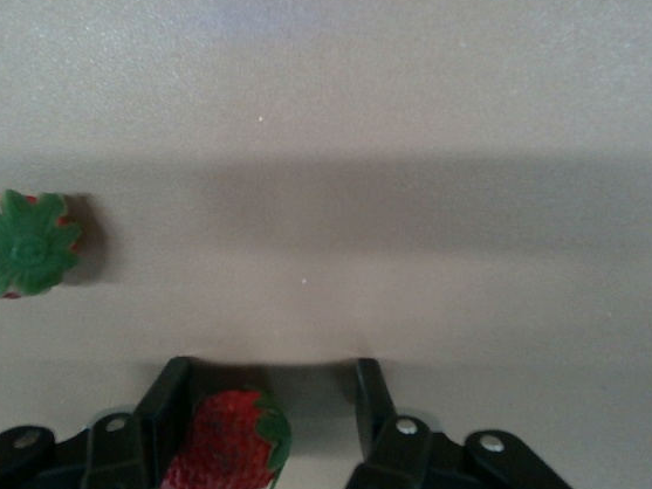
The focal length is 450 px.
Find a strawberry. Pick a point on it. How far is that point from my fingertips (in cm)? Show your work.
Where the fingertips would meet: pixel (275, 383), depth ≈ 16.4 cm
Strawberry: pixel (226, 450), depth ≈ 13.2 cm
Forward = object depth − fingertip depth = 13.2 − 16.4 = -3.2 cm
Right of the fingertips ≈ -1.2 cm
Down from the fingertips ≈ 0.8 cm
Total distance = √(forward² + right² + down²) = √((-3.2)² + (-1.2)² + 0.8²) = 3.5 cm
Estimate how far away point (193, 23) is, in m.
0.13
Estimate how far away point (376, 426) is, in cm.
11.8
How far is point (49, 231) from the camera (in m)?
0.12
